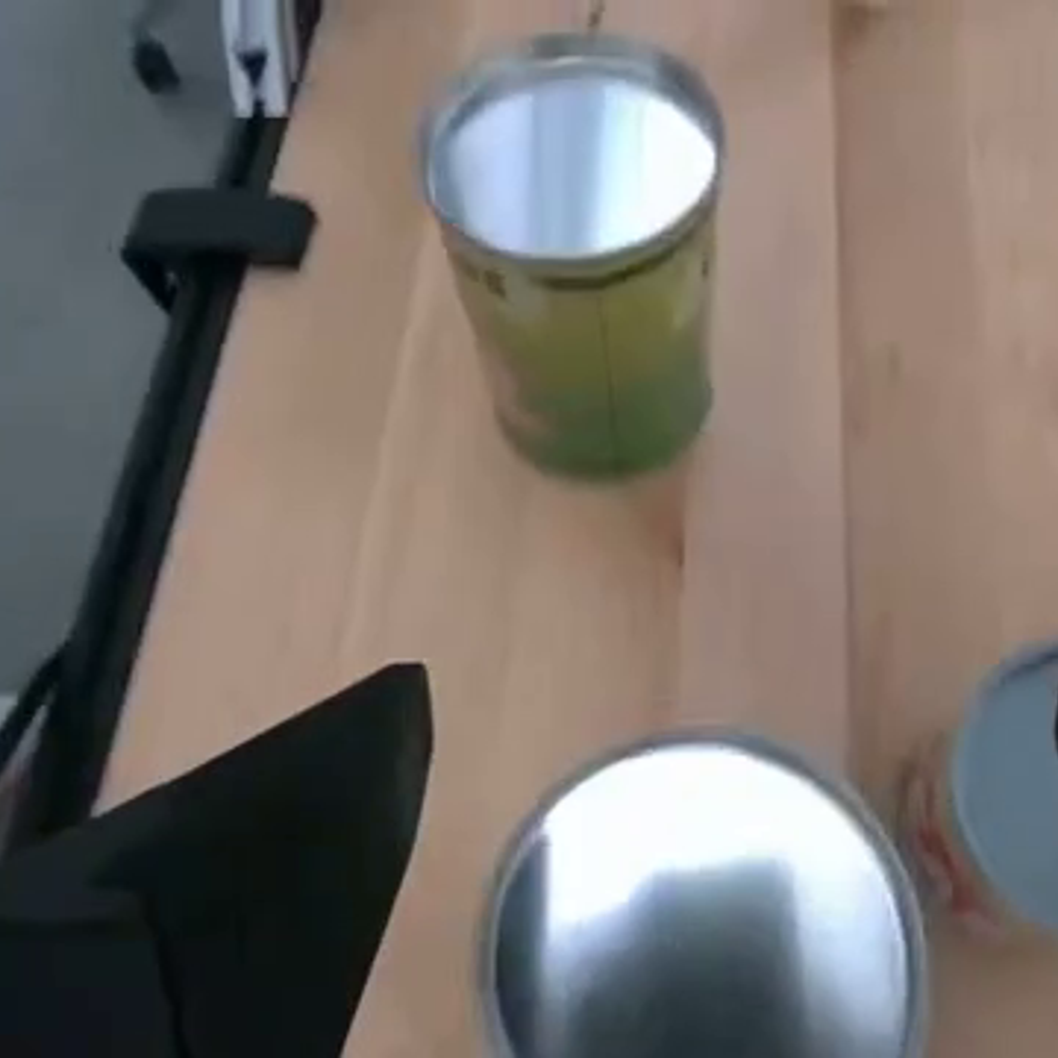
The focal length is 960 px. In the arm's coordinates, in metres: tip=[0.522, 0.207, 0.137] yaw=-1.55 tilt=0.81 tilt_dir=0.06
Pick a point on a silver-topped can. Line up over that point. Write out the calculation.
Silver-topped can: at (706, 900)
Going straight down, the gripper lands at: (747, 784)
Error right in the image ≈ -0.006 m
Error up in the image ≈ -0.018 m
Image right, in the arm's axes = (cos(yaw), sin(yaw)) = (cos(-1.55), sin(-1.55)) = (0.021, -1.000)
Image up, in the arm's axes = (-sin(yaw), cos(yaw)) = (1.000, 0.021)
Move = error right × image right + error up × image up = -0.006 × (0.021, -1.000) + (-0.018) × (1.000, 0.021) = (-0.018, 0.006) m
Goal = tip + move = (0.522, 0.207) + (-0.018, 0.006) = (0.504, 0.213) m
Length of the move = √((-0.018)² + 0.006²) = 0.019 m
Lined up to begin with (within 0.02 m)? 0.019 < 0.02, so yes
